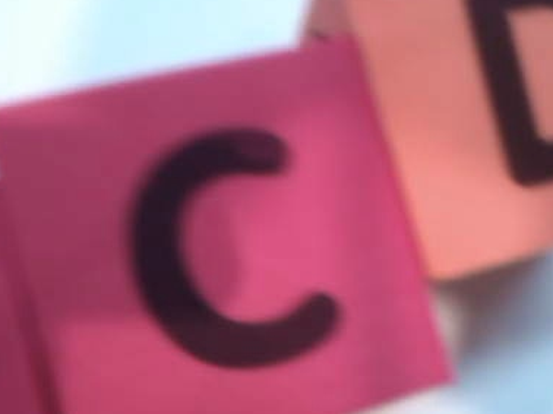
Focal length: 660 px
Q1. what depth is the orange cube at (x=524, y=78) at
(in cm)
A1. 9.5

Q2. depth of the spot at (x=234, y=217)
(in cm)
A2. 8.9

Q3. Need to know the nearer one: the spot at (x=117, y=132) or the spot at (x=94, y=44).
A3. spot at (x=117, y=132)

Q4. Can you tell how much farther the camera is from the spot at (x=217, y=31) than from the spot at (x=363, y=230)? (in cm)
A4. 5.2

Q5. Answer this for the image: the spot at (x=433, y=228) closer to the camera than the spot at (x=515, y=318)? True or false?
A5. true

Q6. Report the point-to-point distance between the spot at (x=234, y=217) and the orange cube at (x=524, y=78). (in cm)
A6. 4.7

